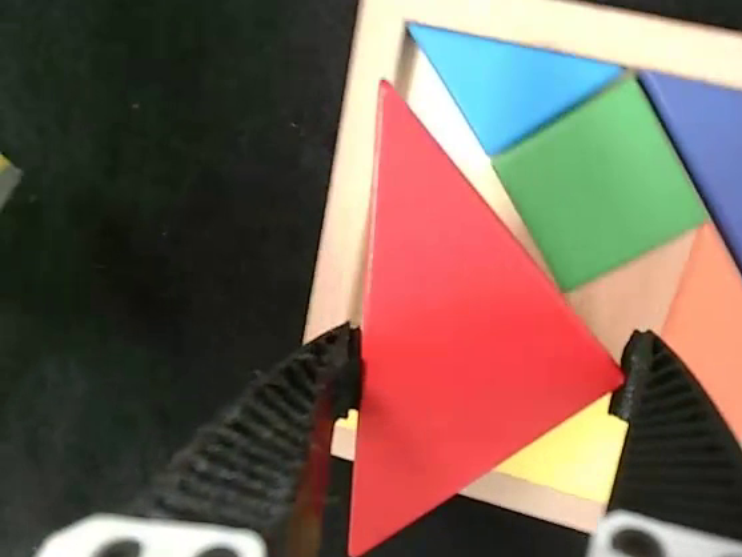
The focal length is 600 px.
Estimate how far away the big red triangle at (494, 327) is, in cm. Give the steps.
Physical span ≈ 4.7 cm
Opposite edges: (362, 320), (591, 333)
Span in the image = √((591 − 362)² + (333 − 320)²) = 229 px
Distance from the camera = focal length × physical span / span in the image = 600 × 4.7 / 229 = 12.3 cm
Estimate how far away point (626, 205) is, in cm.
13.9
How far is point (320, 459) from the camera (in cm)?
10.1
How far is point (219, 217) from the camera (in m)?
0.166
